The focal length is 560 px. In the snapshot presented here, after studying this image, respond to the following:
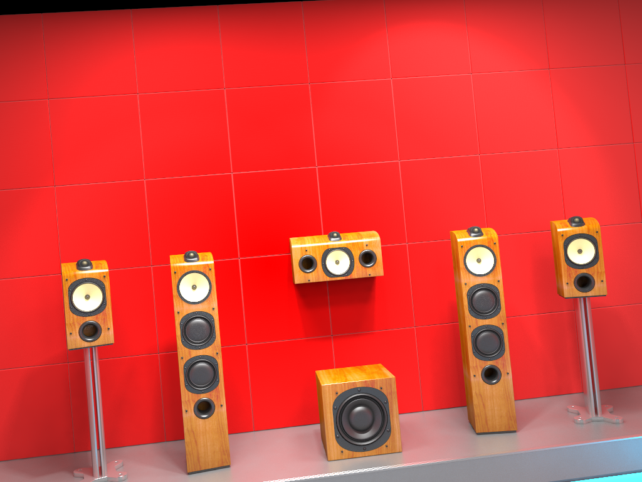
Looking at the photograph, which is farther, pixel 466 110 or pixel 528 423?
pixel 466 110

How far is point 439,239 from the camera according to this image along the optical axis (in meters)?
3.35

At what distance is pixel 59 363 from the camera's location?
3.12 metres

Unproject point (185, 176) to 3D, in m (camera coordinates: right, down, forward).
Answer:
(-0.78, -0.38, 3.22)

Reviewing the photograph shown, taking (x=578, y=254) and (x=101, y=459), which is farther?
(x=578, y=254)

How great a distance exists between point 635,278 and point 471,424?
1448mm

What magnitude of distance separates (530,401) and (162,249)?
2.34 m

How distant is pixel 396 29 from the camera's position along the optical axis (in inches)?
133

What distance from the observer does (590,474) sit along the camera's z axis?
2556 millimetres

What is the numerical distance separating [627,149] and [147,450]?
336 centimetres

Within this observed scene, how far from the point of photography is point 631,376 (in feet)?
11.2

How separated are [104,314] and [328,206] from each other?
1373mm

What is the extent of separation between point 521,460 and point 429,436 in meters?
0.48

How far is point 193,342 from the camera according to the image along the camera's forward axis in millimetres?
2654

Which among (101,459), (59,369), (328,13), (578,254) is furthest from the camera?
(328,13)

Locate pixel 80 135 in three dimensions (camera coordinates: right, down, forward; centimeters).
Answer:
(-137, -60, 318)

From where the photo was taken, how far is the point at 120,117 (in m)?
3.20

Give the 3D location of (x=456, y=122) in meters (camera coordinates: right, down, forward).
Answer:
(0.82, -0.72, 3.38)

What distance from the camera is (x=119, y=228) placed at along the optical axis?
3.18m

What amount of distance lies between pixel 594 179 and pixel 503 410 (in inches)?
63.0

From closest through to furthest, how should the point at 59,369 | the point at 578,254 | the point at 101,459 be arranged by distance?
the point at 101,459
the point at 578,254
the point at 59,369

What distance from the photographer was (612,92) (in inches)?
137

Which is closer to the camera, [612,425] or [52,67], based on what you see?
[612,425]
